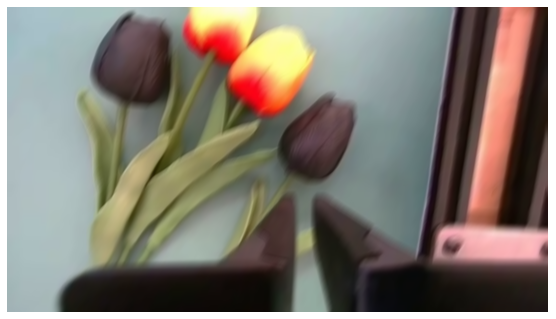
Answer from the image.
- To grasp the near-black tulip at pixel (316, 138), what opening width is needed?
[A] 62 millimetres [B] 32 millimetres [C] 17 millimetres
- B
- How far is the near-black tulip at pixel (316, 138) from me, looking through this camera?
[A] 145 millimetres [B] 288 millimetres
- A
